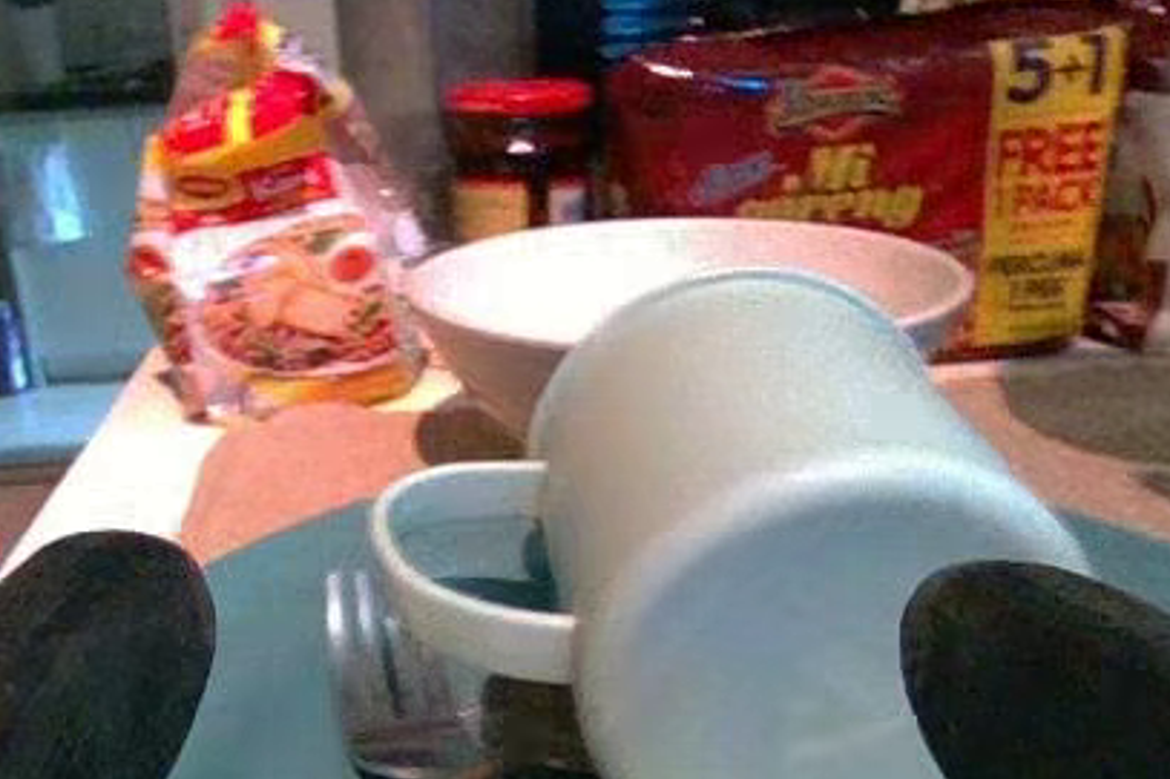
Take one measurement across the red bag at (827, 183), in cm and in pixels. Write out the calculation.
Real size ≈ 17.9 cm
Endpoints: (614, 193), (1108, 172)
Size in pixels = √((1108 - 614)² + (193 - 172)²) = 494 px
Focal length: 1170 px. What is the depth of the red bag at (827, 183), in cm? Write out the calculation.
Depth = focal length × real size / size in pixels = 1170 × 17.9 / 494 = 42.4 cm
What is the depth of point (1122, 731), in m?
0.075
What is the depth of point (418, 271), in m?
0.359
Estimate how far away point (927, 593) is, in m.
0.102
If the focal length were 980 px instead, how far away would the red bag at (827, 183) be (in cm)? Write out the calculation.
Depth = focal length × real size / size in pixels = 980 × 17.9 / 494 = 35.5 cm
